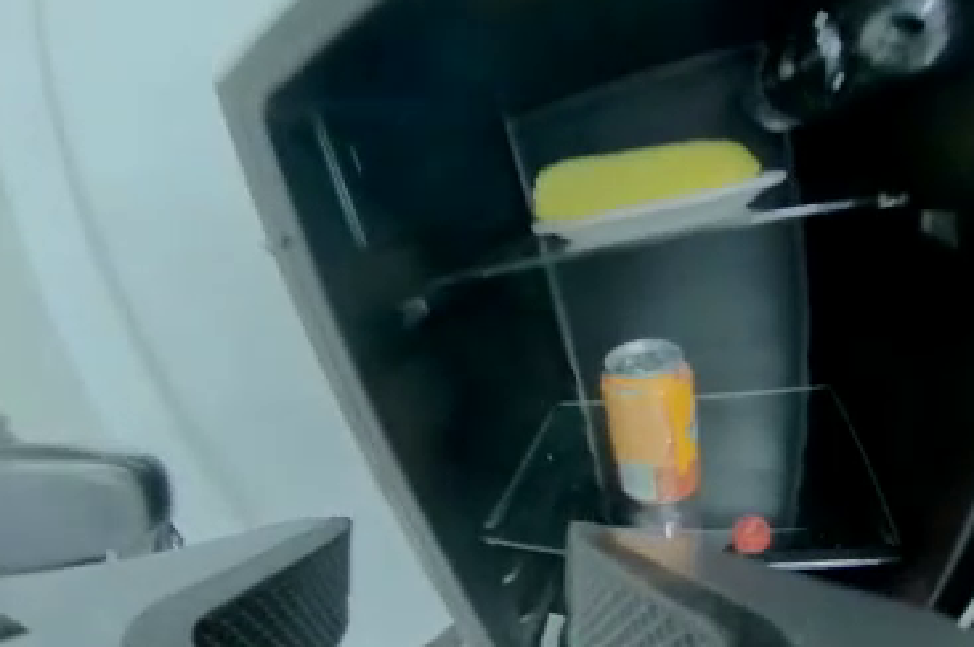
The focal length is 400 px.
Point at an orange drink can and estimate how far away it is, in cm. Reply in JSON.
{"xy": [651, 425], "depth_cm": 26.4}
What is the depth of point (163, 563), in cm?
6.4
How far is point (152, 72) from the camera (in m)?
0.45
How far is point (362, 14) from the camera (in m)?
0.15
